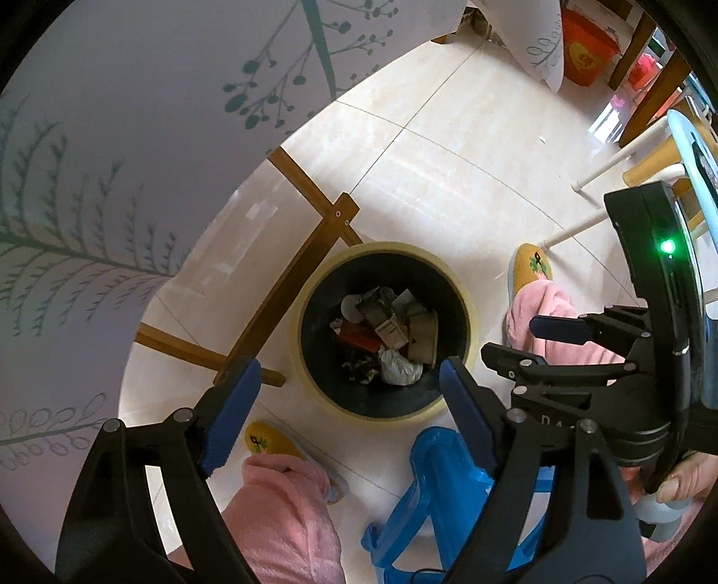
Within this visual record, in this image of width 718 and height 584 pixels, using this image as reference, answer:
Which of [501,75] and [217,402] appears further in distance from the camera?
[501,75]

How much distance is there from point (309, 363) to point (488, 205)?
601 millimetres

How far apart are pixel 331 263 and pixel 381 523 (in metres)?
0.672

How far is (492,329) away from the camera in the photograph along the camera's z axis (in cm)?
61.0

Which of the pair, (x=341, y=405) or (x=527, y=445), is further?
(x=341, y=405)

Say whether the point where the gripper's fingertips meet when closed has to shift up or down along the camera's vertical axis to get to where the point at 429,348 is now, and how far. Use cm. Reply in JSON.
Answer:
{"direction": "down", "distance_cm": 7.9}

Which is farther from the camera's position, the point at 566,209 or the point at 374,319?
the point at 566,209

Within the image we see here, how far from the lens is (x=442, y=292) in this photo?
0.414 meters

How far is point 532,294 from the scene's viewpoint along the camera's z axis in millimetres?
486

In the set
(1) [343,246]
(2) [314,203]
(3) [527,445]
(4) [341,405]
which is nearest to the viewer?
(3) [527,445]

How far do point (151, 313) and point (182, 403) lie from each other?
30.0 centimetres

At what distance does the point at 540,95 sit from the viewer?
722mm

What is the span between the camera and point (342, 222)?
521 mm

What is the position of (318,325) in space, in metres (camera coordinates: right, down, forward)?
(-0.059, 0.068, 0.453)

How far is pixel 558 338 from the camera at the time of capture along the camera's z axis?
177 mm

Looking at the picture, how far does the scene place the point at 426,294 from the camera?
47.6cm

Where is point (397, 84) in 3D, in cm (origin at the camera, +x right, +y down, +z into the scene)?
(15.0, -68.8, 76.7)

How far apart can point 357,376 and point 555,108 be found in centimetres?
118.5

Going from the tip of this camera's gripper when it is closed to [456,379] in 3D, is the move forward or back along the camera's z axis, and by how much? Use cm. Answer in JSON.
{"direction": "back", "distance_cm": 3.5}

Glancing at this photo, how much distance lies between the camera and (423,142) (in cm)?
71.1

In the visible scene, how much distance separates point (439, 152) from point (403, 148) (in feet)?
0.344

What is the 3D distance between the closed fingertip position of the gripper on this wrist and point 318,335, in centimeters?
33.3

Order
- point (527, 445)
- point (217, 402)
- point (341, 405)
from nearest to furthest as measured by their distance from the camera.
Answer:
point (527, 445) < point (217, 402) < point (341, 405)

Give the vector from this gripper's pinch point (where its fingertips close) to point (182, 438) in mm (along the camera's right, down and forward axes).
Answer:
(-49, 9, -72)

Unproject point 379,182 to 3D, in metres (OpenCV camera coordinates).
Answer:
(0.066, -0.269, 0.696)

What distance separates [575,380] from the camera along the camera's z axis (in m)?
0.089

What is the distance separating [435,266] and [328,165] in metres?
0.494
